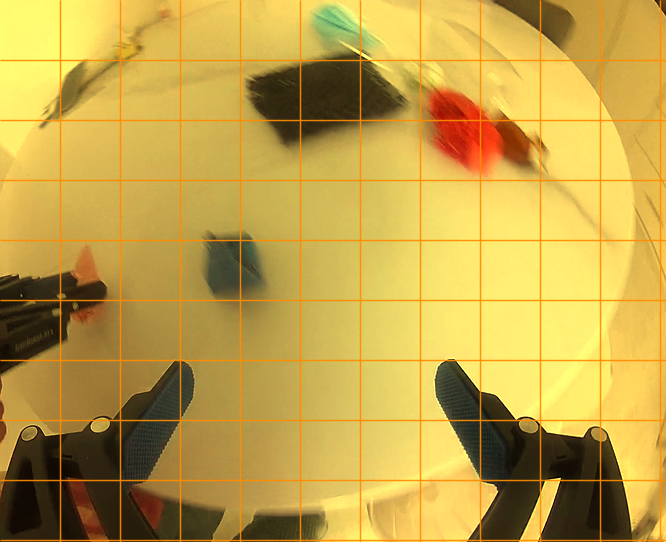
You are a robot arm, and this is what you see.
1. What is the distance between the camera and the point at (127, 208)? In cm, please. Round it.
22 cm.
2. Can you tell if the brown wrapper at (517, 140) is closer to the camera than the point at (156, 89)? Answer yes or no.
Yes.
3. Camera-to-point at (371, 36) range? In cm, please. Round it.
26 cm.
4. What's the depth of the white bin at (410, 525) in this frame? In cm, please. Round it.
35 cm.
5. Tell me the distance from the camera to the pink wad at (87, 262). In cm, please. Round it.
20 cm.
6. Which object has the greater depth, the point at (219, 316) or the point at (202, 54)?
The point at (202, 54).
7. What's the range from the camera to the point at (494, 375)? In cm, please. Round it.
16 cm.
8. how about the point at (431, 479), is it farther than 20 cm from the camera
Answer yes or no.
No.
